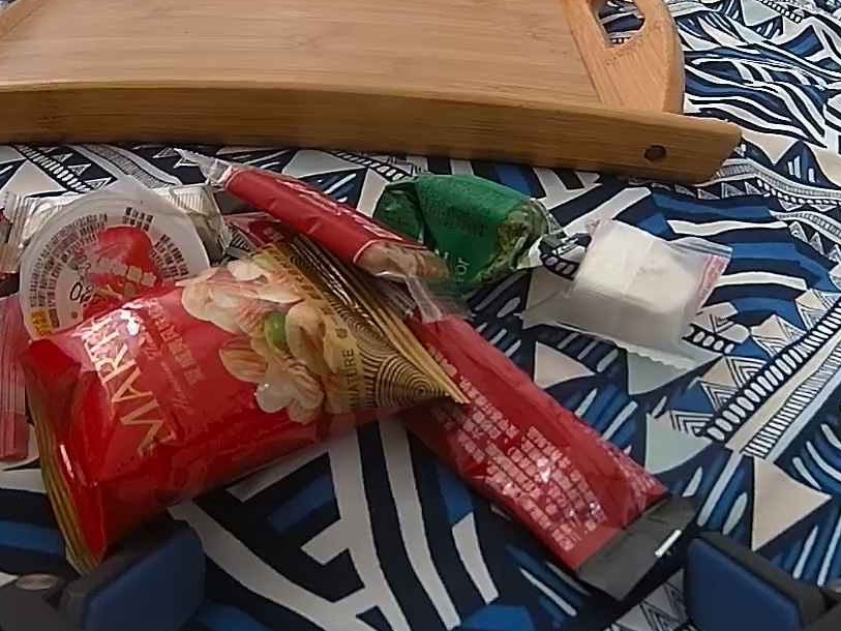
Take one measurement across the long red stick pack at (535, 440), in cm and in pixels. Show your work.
Real span ≈ 2.5 cm
Edges: (487, 499), (563, 407)
Apparent span = sqrt((563 - 487)^2 + (499 - 407)^2) = 119 px
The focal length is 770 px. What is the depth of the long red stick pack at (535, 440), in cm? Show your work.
Depth = focal length * real span / apparent span = 770 * 2.5 / 119 = 16.2 cm
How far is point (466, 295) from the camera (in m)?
0.203
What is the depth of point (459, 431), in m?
0.164
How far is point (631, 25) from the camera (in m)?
0.392
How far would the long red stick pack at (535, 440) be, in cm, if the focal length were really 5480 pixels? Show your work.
Depth = focal length * real span / apparent span = 5480 * 2.5 / 119 = 115.1 cm
